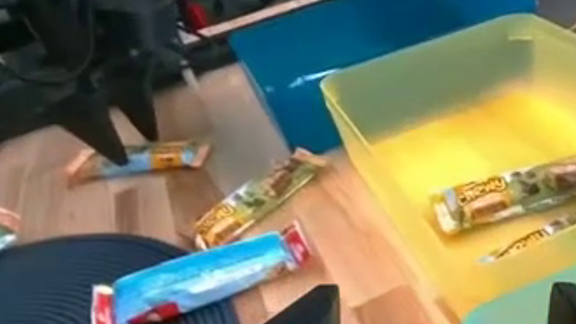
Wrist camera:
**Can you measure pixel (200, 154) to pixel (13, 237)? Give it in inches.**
6.4in

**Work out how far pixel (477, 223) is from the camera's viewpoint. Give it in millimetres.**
345mm

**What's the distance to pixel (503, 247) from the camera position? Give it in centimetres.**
30.5cm

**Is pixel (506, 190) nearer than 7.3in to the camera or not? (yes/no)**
no

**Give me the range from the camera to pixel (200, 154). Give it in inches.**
21.3in

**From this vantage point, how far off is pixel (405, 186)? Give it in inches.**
16.2in

